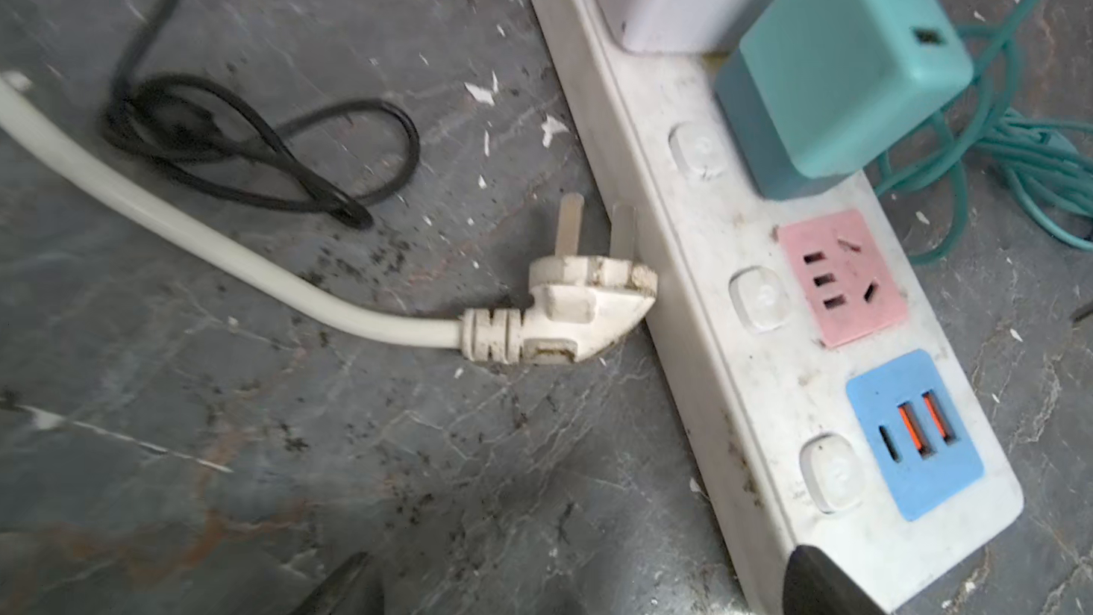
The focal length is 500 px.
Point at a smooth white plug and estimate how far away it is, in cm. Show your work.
Pixel: (594, 294)
Opposite edges: (514, 362), (632, 224)
Apparent size = √((632 − 514)² + (362 − 224)²) = 182 px
Real size ≈ 4.8 cm
Depth = focal length × real size / apparent size = 500 × 4.8 / 182 = 13.2 cm
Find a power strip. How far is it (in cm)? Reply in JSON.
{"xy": [847, 449], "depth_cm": 12.2}
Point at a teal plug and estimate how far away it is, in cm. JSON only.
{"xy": [852, 57], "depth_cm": 10.9}
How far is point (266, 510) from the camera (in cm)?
10.9
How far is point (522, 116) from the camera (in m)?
0.163
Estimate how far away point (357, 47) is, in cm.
15.2
